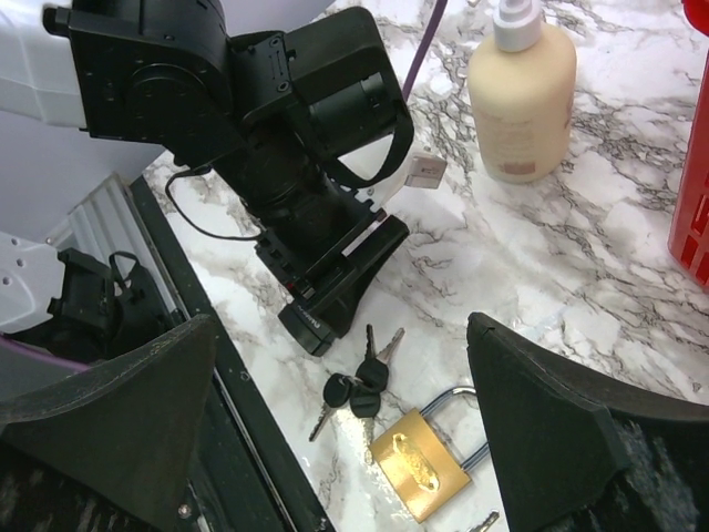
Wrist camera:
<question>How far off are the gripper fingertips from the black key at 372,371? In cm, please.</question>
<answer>23.0</answer>
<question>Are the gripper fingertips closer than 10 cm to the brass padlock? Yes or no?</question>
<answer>no</answer>
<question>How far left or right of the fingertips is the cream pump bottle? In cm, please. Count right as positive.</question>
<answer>+12.2</answer>
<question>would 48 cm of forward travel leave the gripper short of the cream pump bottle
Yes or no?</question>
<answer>no</answer>
